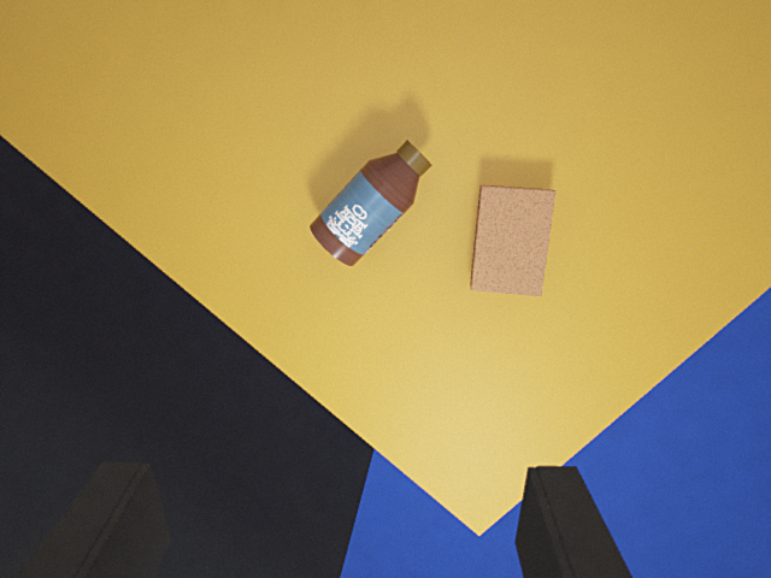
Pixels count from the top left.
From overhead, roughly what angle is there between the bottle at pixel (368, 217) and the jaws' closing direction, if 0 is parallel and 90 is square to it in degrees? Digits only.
46
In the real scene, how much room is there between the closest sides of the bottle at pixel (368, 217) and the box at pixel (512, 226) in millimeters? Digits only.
45
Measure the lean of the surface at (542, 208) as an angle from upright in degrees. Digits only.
90
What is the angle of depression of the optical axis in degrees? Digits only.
75
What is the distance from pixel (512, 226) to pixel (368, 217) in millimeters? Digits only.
124
